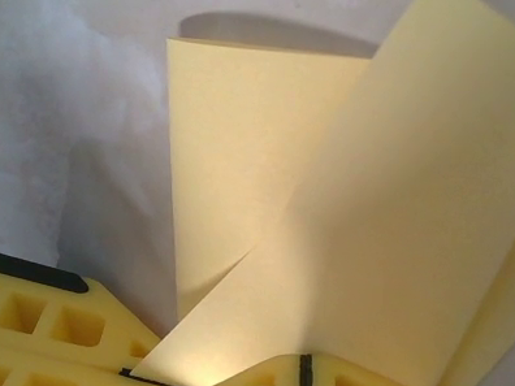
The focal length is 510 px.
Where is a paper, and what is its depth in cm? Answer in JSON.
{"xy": [376, 268], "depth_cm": 7.7}
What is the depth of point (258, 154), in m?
0.089
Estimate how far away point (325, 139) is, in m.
0.078
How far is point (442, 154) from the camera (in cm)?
6.7
